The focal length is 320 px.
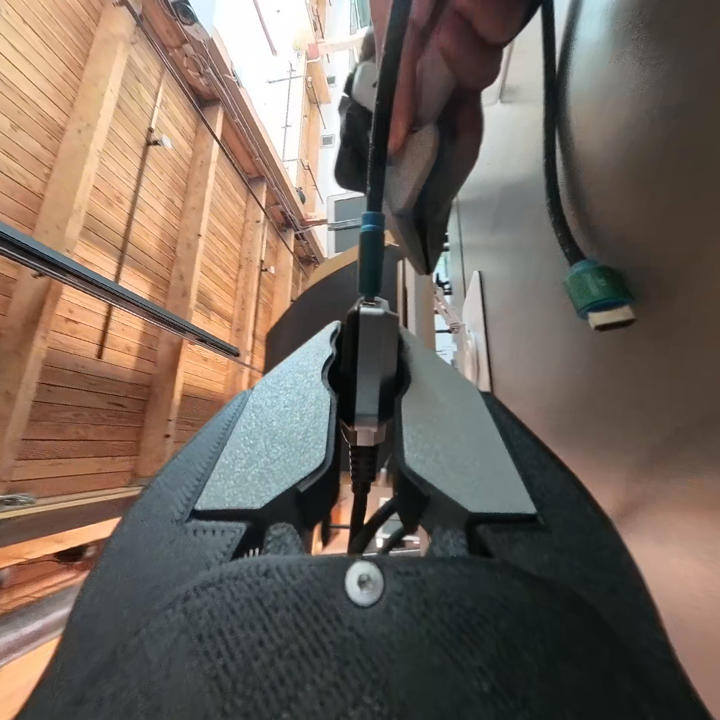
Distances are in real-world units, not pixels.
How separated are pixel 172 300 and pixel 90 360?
105.7 centimetres

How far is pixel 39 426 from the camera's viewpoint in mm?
2333

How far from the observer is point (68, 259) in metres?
2.131

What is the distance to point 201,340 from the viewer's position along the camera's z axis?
3456mm

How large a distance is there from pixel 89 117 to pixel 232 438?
12.305 feet

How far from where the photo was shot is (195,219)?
3.741 m

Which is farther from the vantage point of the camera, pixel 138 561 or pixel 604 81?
pixel 604 81

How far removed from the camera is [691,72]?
0.324 feet

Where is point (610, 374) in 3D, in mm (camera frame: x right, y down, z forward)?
(117, 7, 148)

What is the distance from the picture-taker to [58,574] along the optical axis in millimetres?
2314

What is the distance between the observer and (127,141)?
3098 millimetres

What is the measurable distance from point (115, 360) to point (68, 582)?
1719 mm

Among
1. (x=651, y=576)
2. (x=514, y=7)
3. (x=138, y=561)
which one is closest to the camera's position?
(x=138, y=561)

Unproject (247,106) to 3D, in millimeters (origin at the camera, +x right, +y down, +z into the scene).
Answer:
(-1450, -3291, 4210)

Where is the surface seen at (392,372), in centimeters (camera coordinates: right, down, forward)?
(1.0, 0.4, 10.1)

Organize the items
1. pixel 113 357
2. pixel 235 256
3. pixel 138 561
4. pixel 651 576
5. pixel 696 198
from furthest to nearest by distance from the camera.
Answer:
pixel 235 256
pixel 113 357
pixel 651 576
pixel 696 198
pixel 138 561

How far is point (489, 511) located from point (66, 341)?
3.330 meters

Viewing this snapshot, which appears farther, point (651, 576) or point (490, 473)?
point (651, 576)

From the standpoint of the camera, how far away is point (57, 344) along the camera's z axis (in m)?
2.458

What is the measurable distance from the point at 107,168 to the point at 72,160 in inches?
18.78

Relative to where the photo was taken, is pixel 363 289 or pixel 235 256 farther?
pixel 235 256

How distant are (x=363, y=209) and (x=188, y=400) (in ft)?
11.697

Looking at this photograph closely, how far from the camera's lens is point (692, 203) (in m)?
0.100
